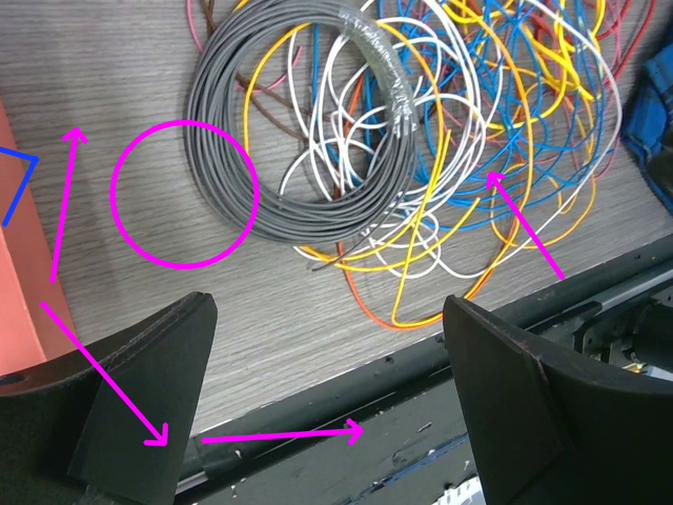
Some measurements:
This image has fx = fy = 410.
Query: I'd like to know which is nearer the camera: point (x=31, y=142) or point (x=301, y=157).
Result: point (x=31, y=142)
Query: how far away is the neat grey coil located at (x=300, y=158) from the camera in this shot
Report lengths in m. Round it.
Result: 0.22
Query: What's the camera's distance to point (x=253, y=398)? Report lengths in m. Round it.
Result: 0.24
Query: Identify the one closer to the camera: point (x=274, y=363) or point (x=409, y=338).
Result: point (x=274, y=363)
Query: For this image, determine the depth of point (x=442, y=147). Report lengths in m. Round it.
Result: 0.23
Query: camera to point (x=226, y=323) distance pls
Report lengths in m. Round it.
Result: 0.22
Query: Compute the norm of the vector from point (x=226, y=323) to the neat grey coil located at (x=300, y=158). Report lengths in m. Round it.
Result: 0.10
